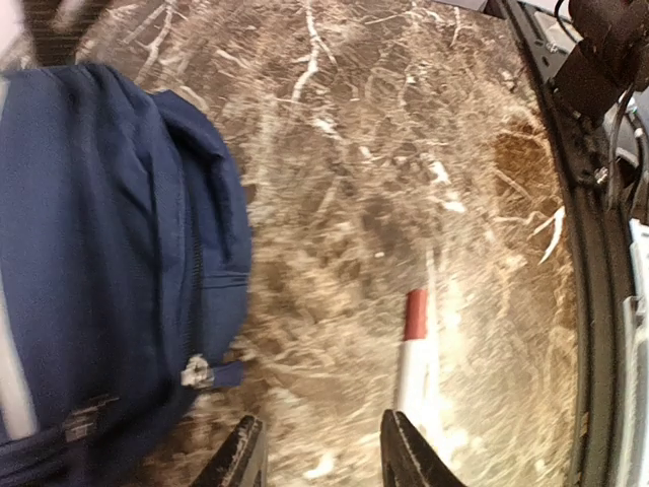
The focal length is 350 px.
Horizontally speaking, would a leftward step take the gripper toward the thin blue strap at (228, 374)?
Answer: yes
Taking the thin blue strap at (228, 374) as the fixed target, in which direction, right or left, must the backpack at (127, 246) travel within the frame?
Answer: right
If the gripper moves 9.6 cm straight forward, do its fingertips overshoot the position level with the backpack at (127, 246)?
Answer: yes
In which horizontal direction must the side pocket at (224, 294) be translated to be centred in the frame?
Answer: right
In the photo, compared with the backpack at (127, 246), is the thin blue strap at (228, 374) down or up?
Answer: down
